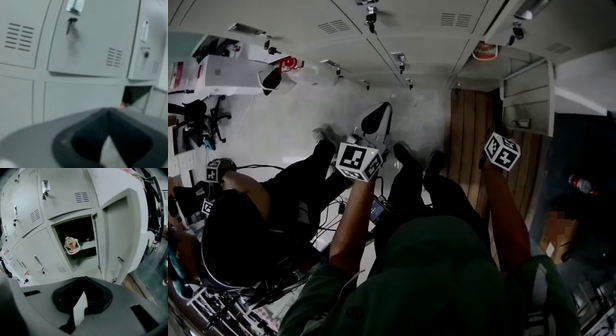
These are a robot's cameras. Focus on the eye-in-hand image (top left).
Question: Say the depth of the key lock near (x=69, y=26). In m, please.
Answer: I'd say 0.202 metres.

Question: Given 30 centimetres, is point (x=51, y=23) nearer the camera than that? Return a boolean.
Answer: True

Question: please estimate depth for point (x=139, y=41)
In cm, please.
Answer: 31.6 centimetres.

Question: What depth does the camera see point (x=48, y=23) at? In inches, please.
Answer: Depth: 8.7 inches.

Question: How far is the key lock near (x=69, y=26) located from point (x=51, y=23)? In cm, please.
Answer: Close to 6.0 centimetres.

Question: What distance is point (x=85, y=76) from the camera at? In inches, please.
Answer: It's about 12.0 inches away.

